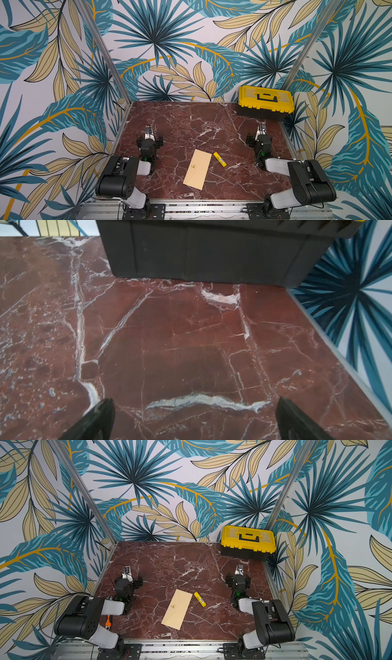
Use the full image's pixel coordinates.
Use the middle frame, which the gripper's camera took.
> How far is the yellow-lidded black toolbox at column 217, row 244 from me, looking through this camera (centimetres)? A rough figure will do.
~24 cm
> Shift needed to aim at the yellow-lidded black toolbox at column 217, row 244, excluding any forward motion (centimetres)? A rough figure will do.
right 3 cm; up 5 cm
